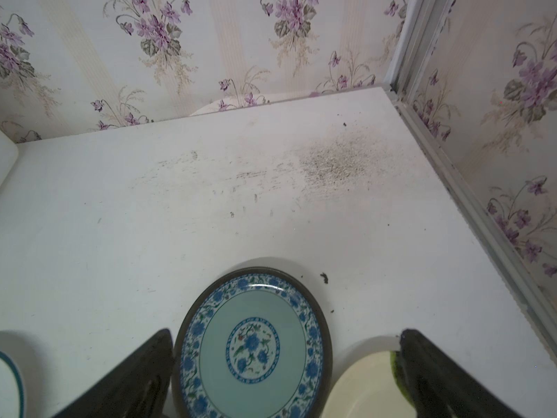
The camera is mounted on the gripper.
> I'd like the distance from the camera to the blue patterned plate at pixel [253, 343]. Give it in centimeters.
23.9 cm.
> Give me the range from the camera to the cream plate at pixel [363, 391]. Give it in centimeters.
21.4 cm.
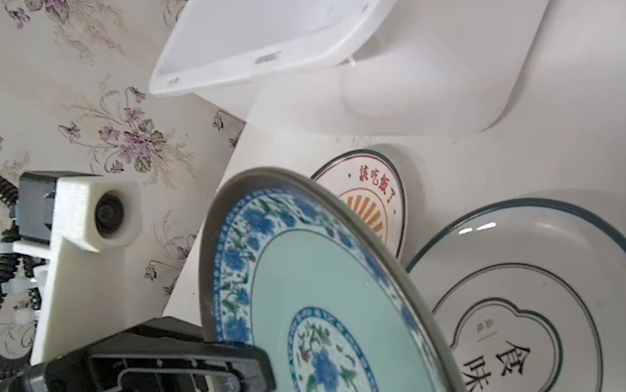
> I'd like the distance from the camera to the spot at [625, 266]. Give it in centimeters.
23.1 cm.
> Give me the range from the camera to the spot at [56, 148]. Give it in centimeters.
66.9 cm.
